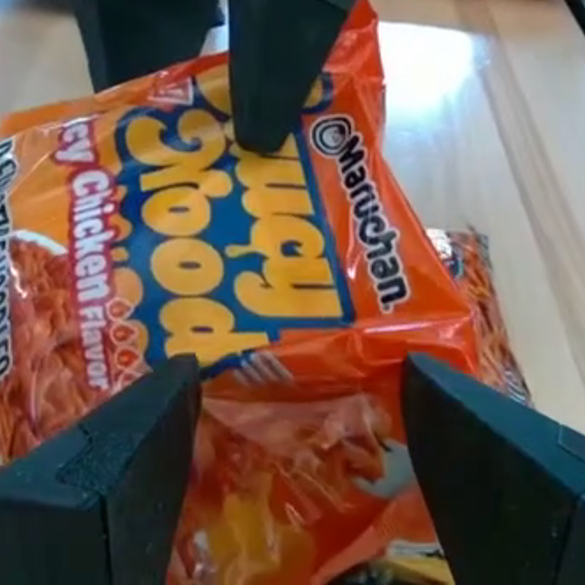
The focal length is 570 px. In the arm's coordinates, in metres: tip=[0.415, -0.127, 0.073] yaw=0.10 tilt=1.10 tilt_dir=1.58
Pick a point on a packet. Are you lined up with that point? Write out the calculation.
Packet: pixel (205, 286)
Going straight down, the gripper lands at: (295, 373)
Offset right in the image ≈ -0.019 m
Offset up in the image ≈ 0.017 m
Image right, in the arm's axes = (cos(yaw), sin(yaw)) = (cos(0.10), sin(0.10)) = (0.995, 0.100)
Image up, in the arm's axes = (-sin(yaw), cos(yaw)) = (-0.100, 0.995)
Move = offset right × image right + offset up × image up = -0.019 × (0.995, 0.100) + 0.017 × (-0.100, 0.995) = (-0.021, 0.015) m
Target = tip + move = (0.415, -0.127) + (-0.021, 0.015) = (0.394, -0.112) m
Length of the move = √((-0.021)² + 0.015²) = 0.026 m
Lined up (within 0.02 m)? 0.026 ≥ 0.02, so no
